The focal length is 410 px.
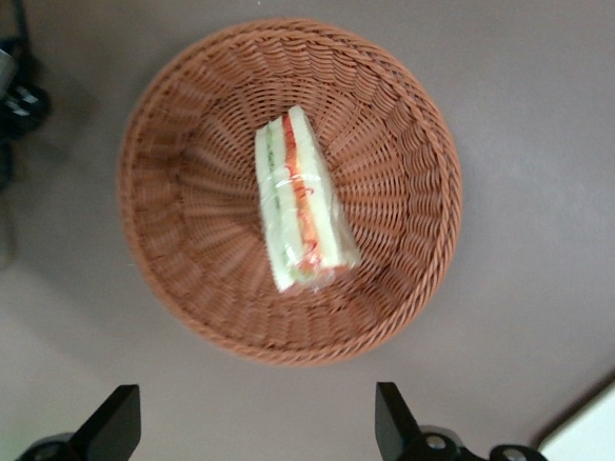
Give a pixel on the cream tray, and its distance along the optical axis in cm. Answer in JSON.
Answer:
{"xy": [613, 434], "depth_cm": 39.7}

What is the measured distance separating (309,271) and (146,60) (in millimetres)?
264

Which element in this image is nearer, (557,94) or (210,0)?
(557,94)

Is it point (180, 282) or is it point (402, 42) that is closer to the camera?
point (402, 42)

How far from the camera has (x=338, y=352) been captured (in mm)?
363

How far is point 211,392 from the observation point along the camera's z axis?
0.457m

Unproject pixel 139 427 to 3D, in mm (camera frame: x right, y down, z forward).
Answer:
(-58, 69, 143)

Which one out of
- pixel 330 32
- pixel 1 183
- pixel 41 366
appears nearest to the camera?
pixel 330 32

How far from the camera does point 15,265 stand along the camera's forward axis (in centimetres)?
45.4

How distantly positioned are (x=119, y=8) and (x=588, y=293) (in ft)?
1.657

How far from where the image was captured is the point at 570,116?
1.116ft

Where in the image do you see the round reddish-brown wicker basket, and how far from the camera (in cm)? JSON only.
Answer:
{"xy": [186, 191], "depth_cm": 38.2}

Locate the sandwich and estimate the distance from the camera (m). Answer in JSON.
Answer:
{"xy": [300, 206], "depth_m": 0.279}

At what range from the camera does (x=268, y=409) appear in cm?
45.1

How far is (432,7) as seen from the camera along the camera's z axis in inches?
13.24

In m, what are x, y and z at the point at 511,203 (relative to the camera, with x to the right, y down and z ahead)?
(0.184, -0.024, 0.364)

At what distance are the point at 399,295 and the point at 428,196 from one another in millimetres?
90

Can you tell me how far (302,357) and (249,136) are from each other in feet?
0.672

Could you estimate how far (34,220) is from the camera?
1.434 ft

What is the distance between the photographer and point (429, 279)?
13.48 inches
